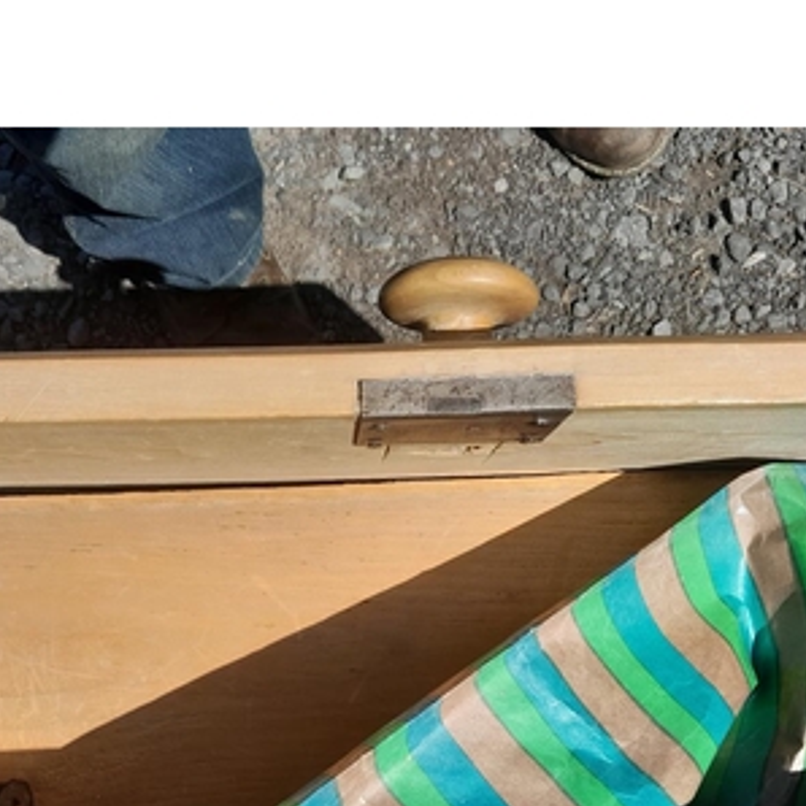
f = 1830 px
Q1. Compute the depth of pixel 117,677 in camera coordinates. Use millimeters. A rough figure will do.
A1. 1141

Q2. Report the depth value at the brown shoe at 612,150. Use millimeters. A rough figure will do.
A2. 1427

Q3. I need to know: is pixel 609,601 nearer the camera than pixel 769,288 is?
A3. yes

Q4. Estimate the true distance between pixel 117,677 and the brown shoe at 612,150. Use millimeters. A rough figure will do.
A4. 611

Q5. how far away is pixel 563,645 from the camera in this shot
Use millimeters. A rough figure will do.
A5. 1023

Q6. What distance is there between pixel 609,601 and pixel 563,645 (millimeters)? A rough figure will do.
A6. 37

